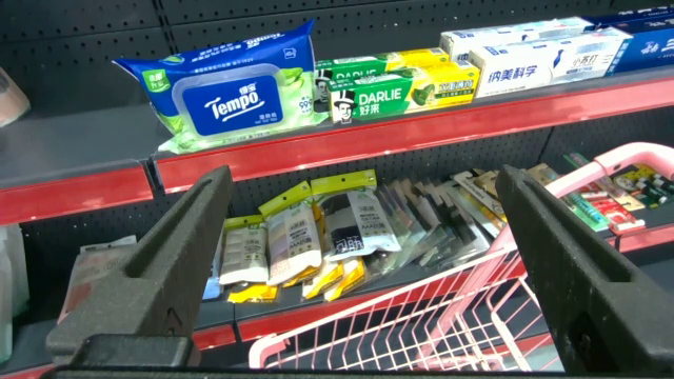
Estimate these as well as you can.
What is the depth value of the green boxes at (391, 90)? Tell me briefly.
Roughly 43cm.
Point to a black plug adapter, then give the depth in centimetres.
I can't answer that: there isn't a black plug adapter in the photo.
Tell me how far into the scene the white boxes at (527, 58) sits, measured from the camera. Tell me briefly.
Looks like 46cm.
What is the depth value of the wipes? Tell me briefly.
Maybe 37cm.
